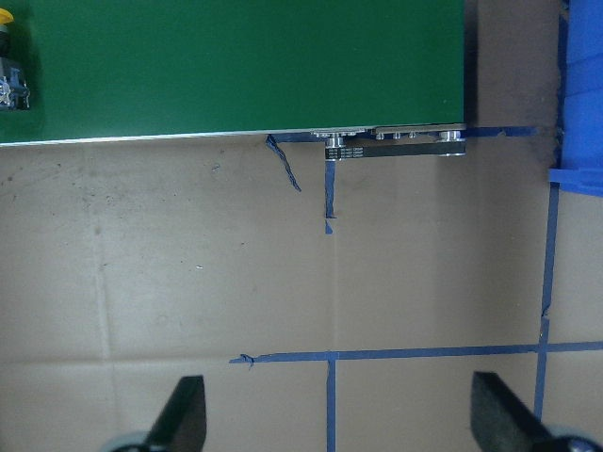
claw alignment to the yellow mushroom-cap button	Left 25.8 cm, then up 20.6 cm
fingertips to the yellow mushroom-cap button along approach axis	22.2 cm
